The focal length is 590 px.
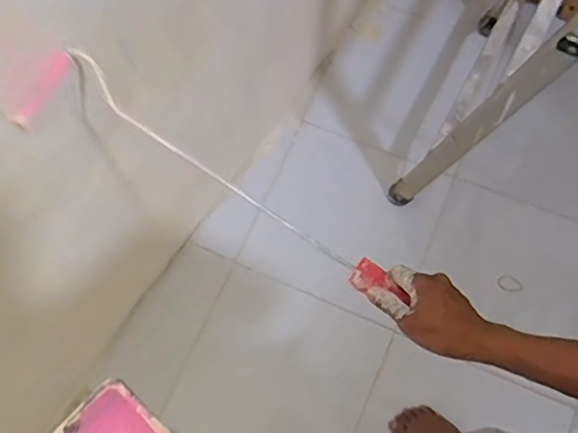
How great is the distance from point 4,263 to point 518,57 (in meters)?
0.90

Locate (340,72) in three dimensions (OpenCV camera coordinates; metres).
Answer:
(0.141, -0.393, 1.625)

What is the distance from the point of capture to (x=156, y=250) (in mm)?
1356

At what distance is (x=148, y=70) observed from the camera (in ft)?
3.05

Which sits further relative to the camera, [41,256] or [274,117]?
[274,117]

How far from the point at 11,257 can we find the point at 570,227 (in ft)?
4.05

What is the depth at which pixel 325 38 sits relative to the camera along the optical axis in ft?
5.14

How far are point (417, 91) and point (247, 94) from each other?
0.54m

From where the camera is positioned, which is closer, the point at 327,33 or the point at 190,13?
the point at 190,13

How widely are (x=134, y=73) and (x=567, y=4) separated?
120.6cm

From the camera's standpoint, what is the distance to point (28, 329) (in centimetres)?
99.2

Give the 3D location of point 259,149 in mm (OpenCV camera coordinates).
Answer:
(-73, -166, 1478)

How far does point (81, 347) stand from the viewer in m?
1.15

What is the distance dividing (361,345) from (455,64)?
2.643 ft

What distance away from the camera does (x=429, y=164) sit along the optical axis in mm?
1225

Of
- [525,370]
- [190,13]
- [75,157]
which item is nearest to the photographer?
[525,370]

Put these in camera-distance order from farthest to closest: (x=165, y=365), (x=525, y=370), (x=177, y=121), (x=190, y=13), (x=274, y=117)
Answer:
(x=274, y=117), (x=165, y=365), (x=177, y=121), (x=190, y=13), (x=525, y=370)

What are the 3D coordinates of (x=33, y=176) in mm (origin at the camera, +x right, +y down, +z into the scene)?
(-357, -56, 820)

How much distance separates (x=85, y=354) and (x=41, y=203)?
0.42 m

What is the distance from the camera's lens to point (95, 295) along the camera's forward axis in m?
1.14

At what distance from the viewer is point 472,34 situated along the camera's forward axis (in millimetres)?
1608

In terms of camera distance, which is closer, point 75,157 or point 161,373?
point 75,157

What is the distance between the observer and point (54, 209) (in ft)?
2.96
